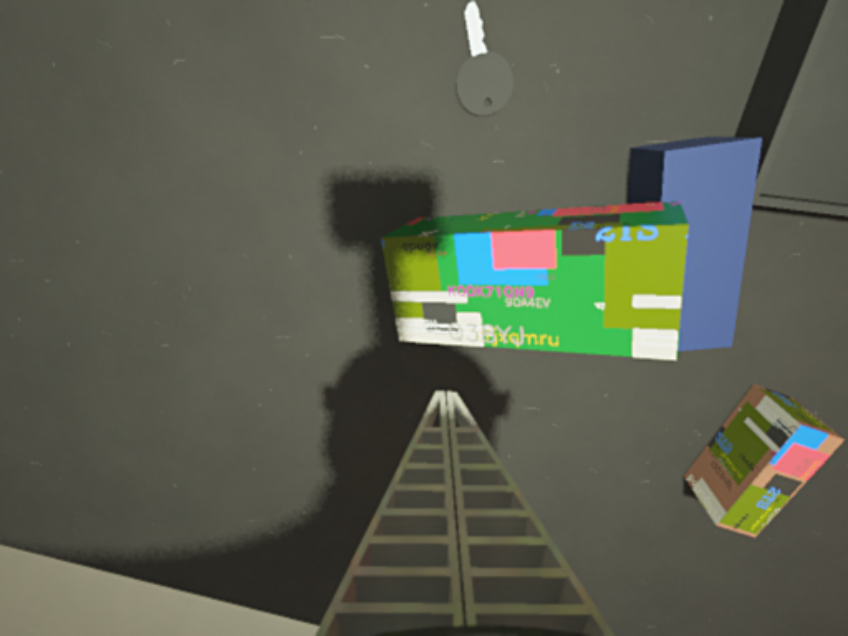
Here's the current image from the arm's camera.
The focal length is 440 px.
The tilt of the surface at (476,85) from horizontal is 0 deg.
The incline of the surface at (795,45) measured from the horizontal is 90 deg.
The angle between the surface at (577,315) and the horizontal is 20 deg.
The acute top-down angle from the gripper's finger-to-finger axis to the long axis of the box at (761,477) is 73 deg.
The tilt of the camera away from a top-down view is 24 deg.
